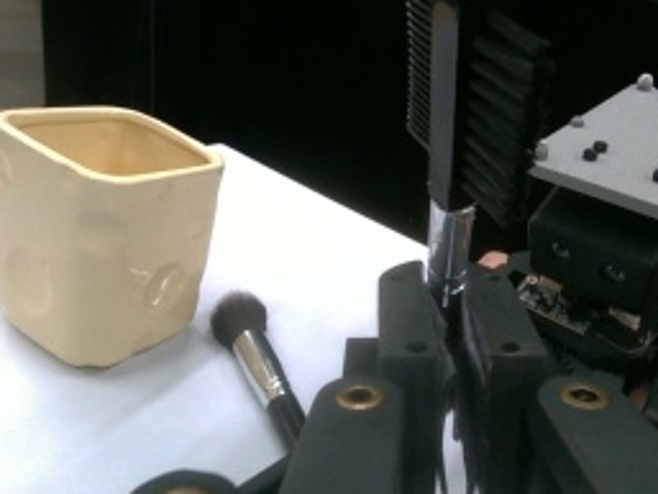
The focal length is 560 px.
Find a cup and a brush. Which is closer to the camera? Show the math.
Cup: pixel (106, 183), depth ≈ 22.5 cm
Brush: pixel (236, 318), depth ≈ 31.9 cm
Compare the depths: 22.5 < 31.9
Closer: cup
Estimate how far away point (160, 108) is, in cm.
119.4
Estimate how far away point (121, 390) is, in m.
0.274
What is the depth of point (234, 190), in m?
0.518
